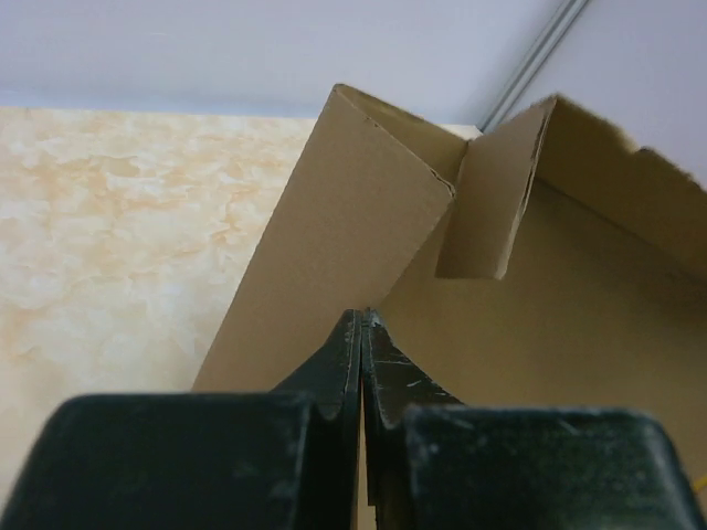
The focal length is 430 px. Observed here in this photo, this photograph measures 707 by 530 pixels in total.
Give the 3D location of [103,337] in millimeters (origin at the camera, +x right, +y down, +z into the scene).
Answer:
(-156, 44, 261)

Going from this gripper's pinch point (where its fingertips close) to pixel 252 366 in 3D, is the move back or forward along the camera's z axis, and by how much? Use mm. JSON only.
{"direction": "forward", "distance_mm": 27}

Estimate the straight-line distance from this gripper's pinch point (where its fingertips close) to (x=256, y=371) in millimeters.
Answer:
55

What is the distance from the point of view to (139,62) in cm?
40.3

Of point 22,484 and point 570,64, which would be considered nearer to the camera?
point 22,484

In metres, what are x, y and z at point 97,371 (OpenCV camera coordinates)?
(-0.151, 0.061, 0.246)

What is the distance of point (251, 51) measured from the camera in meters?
0.460

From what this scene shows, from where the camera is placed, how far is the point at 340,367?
9.3cm

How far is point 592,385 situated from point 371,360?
0.564 ft

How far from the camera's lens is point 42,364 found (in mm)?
236

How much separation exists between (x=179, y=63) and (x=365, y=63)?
0.792 ft

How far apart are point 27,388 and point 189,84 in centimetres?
33.9

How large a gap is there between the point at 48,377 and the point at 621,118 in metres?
0.814

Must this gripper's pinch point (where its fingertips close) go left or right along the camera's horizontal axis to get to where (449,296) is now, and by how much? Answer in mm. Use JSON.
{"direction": "right", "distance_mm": 42}

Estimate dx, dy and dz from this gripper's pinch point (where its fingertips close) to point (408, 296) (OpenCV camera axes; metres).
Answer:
(0.022, -0.005, 0.054)

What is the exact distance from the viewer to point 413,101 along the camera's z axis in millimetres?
682

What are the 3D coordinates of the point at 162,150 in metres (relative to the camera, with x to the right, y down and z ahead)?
(-0.181, -0.106, 0.395)

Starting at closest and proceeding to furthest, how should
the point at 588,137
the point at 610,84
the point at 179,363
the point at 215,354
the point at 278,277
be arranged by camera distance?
the point at 588,137
the point at 278,277
the point at 215,354
the point at 179,363
the point at 610,84

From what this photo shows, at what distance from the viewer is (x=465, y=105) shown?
0.774m

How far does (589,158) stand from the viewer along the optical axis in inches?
6.13

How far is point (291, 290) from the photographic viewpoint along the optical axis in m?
0.161

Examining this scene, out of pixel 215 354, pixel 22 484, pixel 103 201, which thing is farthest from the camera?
pixel 103 201

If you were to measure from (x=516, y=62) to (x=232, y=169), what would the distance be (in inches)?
23.29

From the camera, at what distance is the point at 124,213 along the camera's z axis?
32.9 cm

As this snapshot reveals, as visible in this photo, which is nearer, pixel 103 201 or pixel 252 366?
pixel 252 366

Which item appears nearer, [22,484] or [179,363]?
[22,484]

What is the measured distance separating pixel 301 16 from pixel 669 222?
42.5 cm
